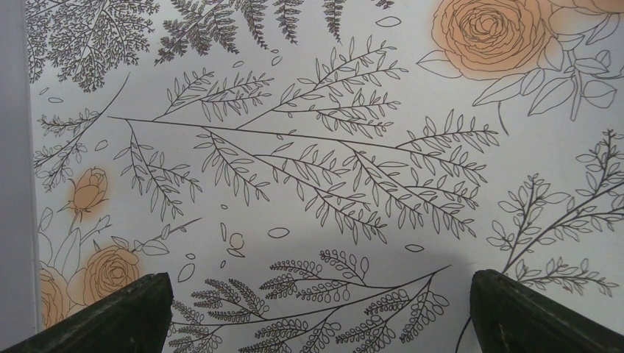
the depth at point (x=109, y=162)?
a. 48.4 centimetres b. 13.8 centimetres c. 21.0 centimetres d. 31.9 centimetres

b

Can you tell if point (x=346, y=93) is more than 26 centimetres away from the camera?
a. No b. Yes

a

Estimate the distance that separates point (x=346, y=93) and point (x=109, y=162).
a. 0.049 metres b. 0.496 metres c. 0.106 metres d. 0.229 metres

c

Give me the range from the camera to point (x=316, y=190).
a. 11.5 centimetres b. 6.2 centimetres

a

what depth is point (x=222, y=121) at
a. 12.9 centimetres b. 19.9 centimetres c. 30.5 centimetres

a

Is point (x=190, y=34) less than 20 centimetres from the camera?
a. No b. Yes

b

